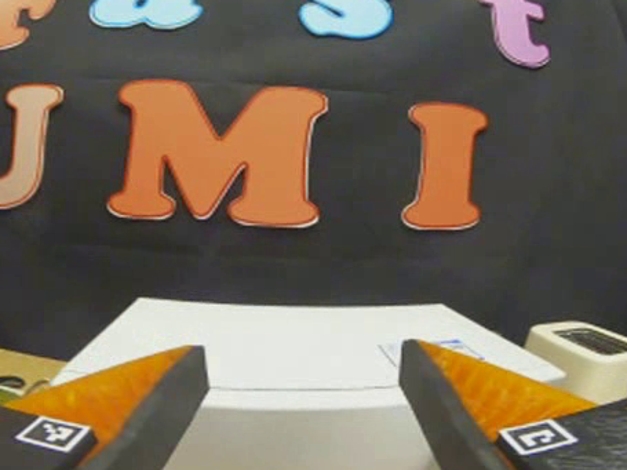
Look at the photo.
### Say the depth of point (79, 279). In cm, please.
75.1

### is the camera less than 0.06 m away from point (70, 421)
no

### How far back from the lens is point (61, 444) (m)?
0.071

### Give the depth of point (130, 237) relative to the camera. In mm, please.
754

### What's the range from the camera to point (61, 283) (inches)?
29.4

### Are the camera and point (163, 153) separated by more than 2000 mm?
no

